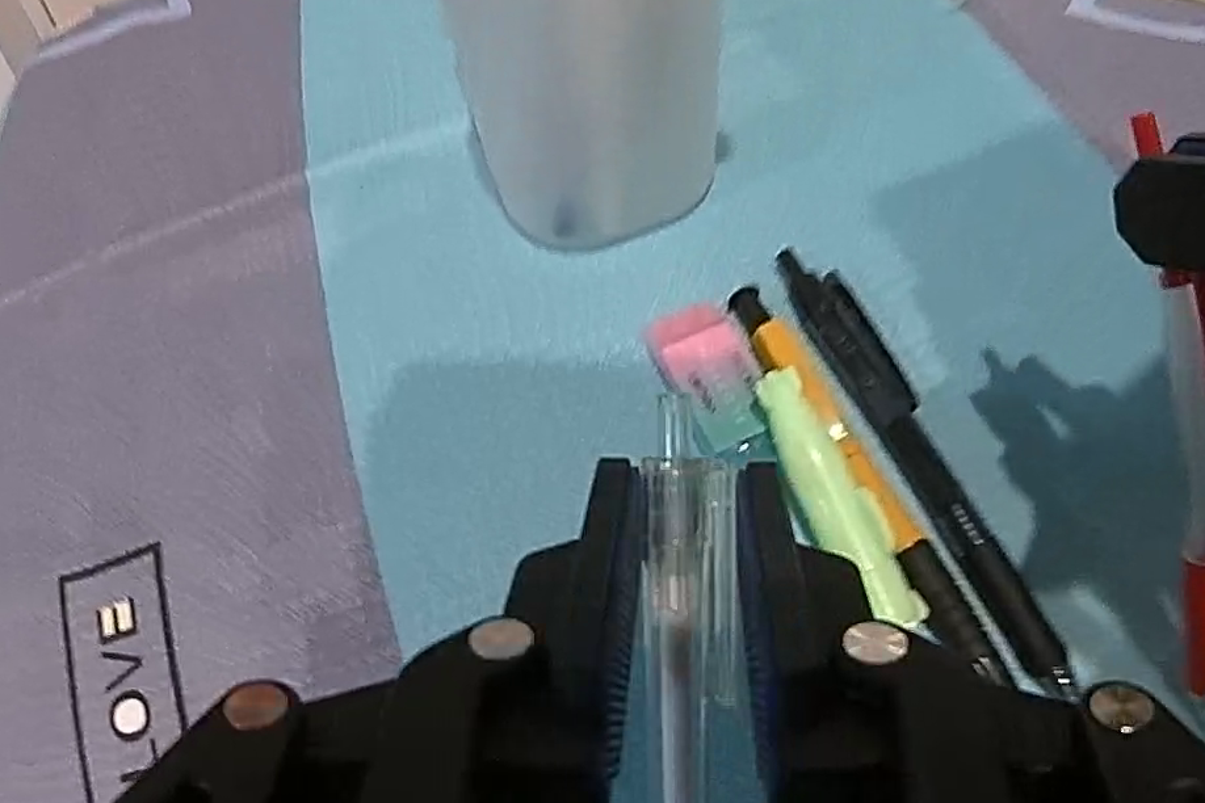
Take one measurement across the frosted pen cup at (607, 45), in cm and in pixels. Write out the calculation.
Real span ≈ 6.5 cm
Endpoints: (453, 45), (719, 45)
Span in the image = 719 - 453 = 266 px
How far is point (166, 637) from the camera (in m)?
0.155
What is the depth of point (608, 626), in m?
0.083
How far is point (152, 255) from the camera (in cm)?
22.5
